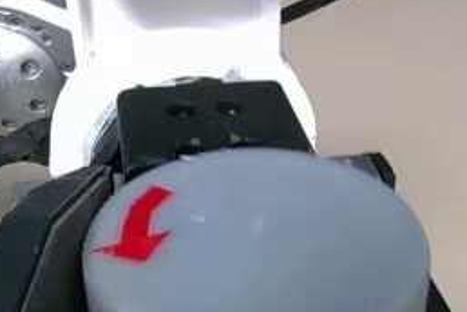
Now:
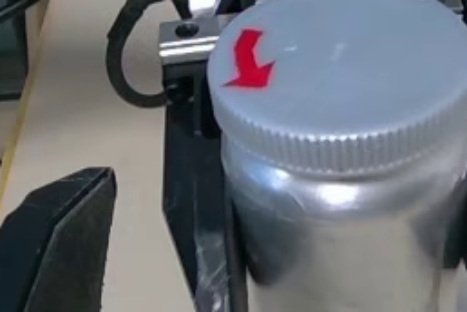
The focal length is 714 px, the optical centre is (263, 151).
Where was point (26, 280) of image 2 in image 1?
on the gripper
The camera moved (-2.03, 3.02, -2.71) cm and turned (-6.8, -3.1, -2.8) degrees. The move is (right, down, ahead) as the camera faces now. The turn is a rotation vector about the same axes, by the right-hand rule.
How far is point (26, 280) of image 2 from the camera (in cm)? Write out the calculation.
Match in image 1: it moves with the camera, so can't triangulate
Estimated depth: about 8.9 cm
